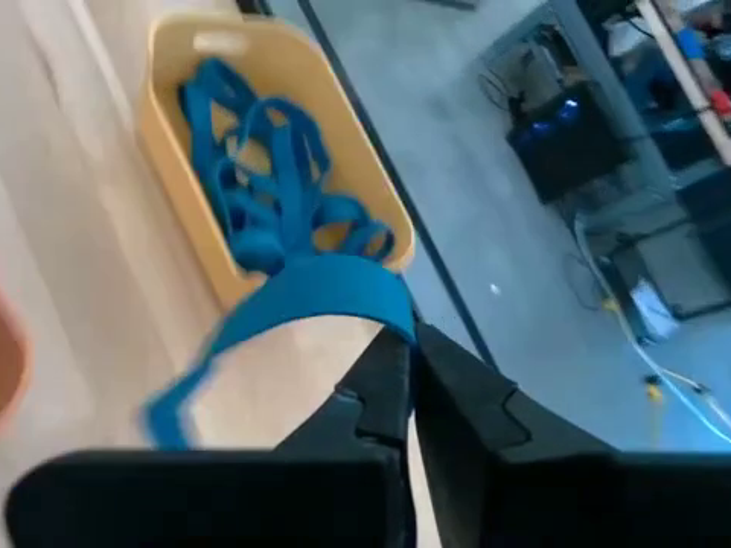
**Question:** Give the depth of the spot at pixel (x=559, y=189) relative to the camera. Give it in metres. Number only.
**Answer:** 2.62

**Question:** please estimate depth for the spot at pixel (x=532, y=267)
Give it in metres. Number only.
**Answer:** 2.39

**Question:** Distance from camera to the spot at pixel (x=667, y=180): does it exceed 3.7 m? (yes/no)
**Answer:** no

**Question:** In this photo, does the spot at pixel (x=517, y=469) lie less than 0.02 m from the point the shot was taken from? (yes/no)
**Answer:** no

**Question:** Depth estimate for the spot at pixel (x=696, y=140), please. Give it in metres. Number only.
**Answer:** 2.37

